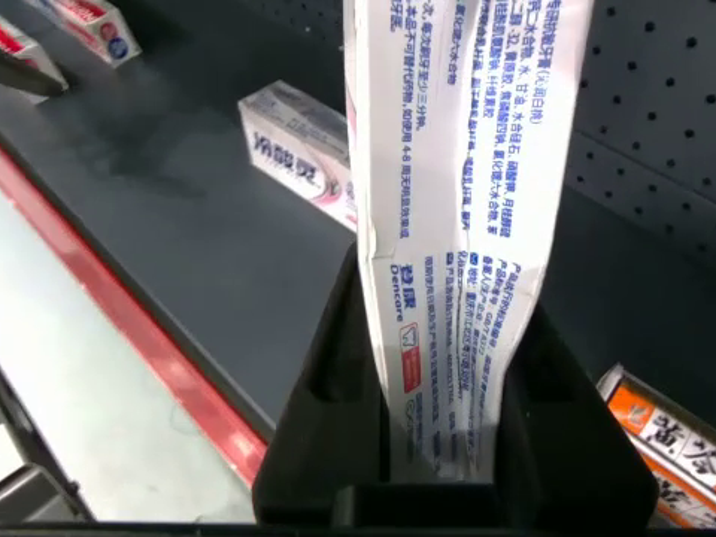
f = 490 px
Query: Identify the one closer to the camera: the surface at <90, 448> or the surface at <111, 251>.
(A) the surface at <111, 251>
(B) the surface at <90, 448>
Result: (A) the surface at <111, 251>
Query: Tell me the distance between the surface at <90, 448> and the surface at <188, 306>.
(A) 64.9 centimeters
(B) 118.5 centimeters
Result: (B) 118.5 centimeters
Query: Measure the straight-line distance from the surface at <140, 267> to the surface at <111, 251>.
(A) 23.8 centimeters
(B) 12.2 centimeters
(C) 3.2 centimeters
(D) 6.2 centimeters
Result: (C) 3.2 centimeters
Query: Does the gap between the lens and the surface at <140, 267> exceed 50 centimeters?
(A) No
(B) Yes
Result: (A) No
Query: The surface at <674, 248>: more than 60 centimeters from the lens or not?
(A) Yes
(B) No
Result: (B) No
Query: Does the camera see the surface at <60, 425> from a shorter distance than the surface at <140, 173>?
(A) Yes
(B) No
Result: (B) No
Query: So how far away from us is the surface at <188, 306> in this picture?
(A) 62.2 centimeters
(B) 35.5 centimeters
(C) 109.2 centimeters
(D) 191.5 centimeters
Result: (B) 35.5 centimeters
